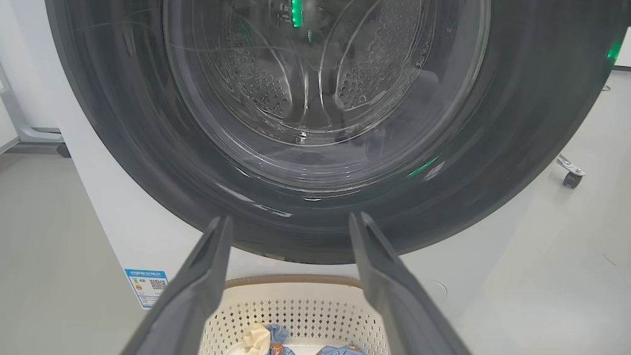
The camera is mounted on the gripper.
In the real scene, the basket near (291, 315) and the blue label near (148, 284) are separated by 249 millimetres, point to point.
In the real scene, the spot at (570, 238) and the washing machine door near (92, 104) are separated by 1090 millimetres, point to point.
In the real scene, the spot at (433, 264) and the spot at (81, 186) are separated by 988 millimetres, point to point.
